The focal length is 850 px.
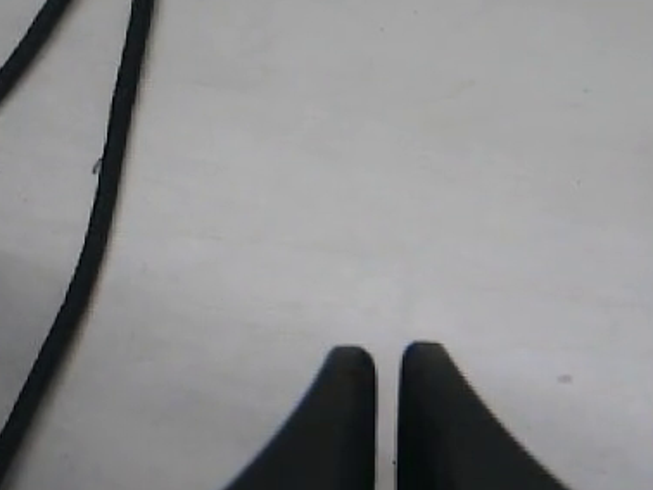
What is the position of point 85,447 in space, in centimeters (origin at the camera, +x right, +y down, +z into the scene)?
(-7.2, 6.1, 26.4)

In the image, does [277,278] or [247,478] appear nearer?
[247,478]

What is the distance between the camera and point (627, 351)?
251 millimetres

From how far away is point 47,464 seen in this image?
0.867ft

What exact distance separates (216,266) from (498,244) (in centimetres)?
8.8

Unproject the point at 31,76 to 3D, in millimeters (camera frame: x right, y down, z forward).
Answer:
(-98, -56, 287)

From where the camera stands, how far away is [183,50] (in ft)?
0.929

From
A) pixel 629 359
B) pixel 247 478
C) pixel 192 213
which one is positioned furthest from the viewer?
pixel 192 213

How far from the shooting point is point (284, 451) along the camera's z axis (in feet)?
0.285

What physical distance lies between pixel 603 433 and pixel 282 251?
0.110 metres

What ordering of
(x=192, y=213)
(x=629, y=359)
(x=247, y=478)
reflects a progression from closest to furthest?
(x=247, y=478)
(x=629, y=359)
(x=192, y=213)

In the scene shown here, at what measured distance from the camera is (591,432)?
0.248 m

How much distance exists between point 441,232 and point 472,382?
0.152 feet

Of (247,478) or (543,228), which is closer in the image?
(247,478)

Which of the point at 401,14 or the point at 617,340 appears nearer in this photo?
the point at 617,340

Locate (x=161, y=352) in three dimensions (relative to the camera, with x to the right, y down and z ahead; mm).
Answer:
(-51, 33, 266)

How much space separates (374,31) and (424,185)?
0.179ft

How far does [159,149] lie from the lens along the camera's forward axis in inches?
10.94

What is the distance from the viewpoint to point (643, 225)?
257 mm

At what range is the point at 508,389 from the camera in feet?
0.830

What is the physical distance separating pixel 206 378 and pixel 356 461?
183 millimetres

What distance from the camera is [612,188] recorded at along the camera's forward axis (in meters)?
0.260

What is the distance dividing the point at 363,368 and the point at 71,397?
0.181 meters
